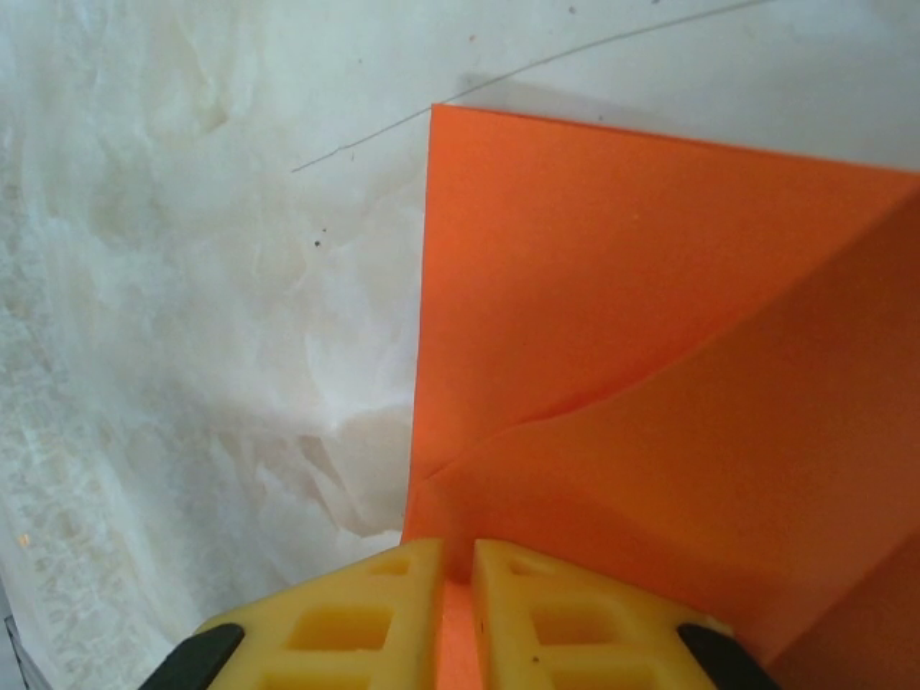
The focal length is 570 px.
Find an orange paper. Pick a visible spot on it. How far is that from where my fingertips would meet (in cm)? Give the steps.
Where the fingertips would meet: at (464, 564), depth ≈ 9.3 cm
Orange paper: at (669, 388), depth ≈ 6.4 cm
Ahead = object depth - fingertip depth = 6.4 - 9.3 = -2.9 cm
Right of the fingertips ≈ 2.3 cm
Down from the fingertips ≈ -3.1 cm
Straight-line distance = √(ahead² + right² + down²) = √((-2.9)² + 2.3² + (-3.1)²) = 4.8 cm
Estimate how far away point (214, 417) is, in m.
0.142
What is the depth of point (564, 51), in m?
0.064
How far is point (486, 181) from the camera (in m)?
0.072
